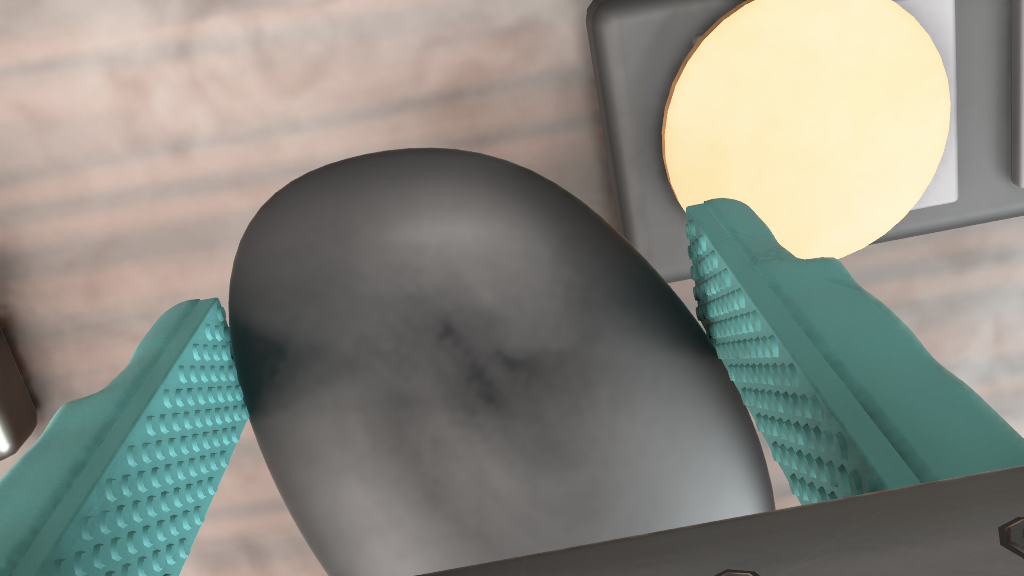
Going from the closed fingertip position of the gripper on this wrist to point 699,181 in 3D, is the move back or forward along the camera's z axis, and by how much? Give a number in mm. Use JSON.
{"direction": "forward", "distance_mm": 122}

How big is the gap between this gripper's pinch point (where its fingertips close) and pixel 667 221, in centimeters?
15.7

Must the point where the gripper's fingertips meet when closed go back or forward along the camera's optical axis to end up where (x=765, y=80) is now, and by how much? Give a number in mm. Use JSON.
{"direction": "forward", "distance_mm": 111}

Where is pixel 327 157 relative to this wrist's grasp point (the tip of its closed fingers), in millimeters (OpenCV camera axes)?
(-56, -50, 160)

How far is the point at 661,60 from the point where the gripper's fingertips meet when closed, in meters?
0.154

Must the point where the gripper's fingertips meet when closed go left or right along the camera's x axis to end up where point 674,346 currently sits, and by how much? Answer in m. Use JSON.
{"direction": "right", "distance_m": 0.037}

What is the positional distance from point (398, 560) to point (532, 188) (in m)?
0.074

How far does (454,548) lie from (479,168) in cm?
6.9

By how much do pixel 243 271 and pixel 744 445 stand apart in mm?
95

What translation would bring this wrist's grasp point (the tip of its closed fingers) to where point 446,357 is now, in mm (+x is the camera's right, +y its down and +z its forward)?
(-2, 8, -22)

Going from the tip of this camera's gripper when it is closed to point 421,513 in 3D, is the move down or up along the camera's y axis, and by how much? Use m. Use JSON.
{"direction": "down", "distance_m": 0.037}

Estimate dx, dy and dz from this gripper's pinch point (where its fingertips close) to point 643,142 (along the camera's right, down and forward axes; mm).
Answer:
(52, -51, 131)

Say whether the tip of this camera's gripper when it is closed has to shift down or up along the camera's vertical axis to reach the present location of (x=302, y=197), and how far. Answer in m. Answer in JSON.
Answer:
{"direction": "up", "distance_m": 0.019}

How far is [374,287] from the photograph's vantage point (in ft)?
0.537

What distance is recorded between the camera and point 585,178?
0.351m

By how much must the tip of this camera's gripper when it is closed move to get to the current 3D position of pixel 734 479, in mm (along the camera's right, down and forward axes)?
(49, 31, -11)

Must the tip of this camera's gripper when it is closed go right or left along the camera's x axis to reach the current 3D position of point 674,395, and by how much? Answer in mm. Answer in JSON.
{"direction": "right", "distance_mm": 38}

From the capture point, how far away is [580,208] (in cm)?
16.2

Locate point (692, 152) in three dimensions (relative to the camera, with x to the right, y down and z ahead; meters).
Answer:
(0.057, -0.042, 0.304)

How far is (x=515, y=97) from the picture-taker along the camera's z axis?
0.340m
